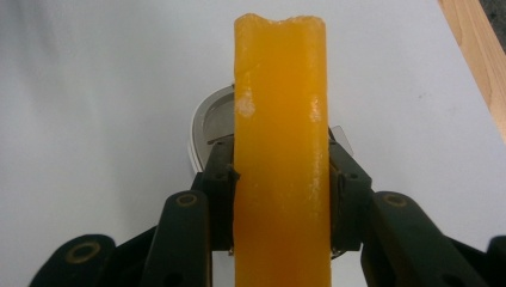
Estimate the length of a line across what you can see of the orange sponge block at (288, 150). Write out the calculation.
Physical size: about 3.1 cm
Opposite edges: (234, 150), (328, 150)
Apparent size = 328 - 234 = 94 px
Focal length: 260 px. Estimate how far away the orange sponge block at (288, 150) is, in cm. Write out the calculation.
Distance = focal length * physical size / apparent size = 260 * 3.1 / 94 = 8.6 cm
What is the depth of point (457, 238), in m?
0.206
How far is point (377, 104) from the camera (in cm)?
22.3
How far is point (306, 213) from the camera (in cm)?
8.1
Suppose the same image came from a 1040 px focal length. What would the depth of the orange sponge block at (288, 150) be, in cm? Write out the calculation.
Distance = focal length * physical size / apparent size = 1040 * 3.1 / 94 = 34.3 cm
